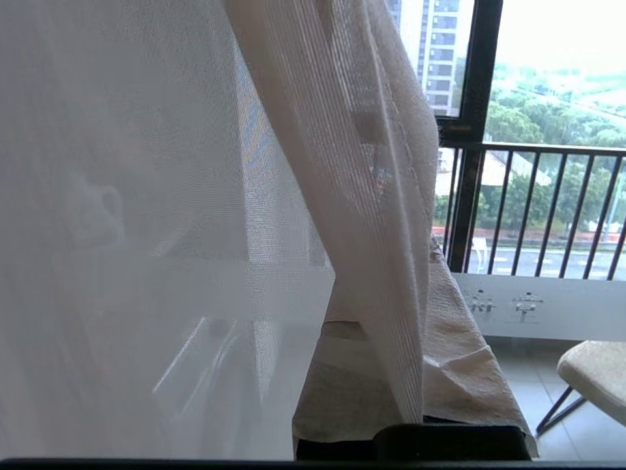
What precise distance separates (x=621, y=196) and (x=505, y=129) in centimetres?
58.9

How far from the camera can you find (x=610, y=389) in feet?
4.389

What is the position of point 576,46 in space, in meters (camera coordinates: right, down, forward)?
(1.029, -0.737, 1.586)

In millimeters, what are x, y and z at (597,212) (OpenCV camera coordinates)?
(1266, -99, 1784)

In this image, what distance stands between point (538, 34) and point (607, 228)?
0.901m

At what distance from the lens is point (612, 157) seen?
1.689 m

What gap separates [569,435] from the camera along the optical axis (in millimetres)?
1584

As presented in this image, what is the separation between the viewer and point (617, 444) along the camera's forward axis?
154.3cm

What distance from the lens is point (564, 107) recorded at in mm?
1691

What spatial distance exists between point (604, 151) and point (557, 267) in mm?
566

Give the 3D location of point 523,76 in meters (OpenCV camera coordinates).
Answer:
(0.856, -0.645, 1.670)

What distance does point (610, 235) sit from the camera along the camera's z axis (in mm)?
1808

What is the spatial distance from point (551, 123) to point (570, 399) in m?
1.168

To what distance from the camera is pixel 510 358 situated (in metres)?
1.928

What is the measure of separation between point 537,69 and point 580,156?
0.408 meters

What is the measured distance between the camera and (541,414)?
168.4 cm

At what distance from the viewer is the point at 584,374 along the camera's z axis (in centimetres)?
139.3
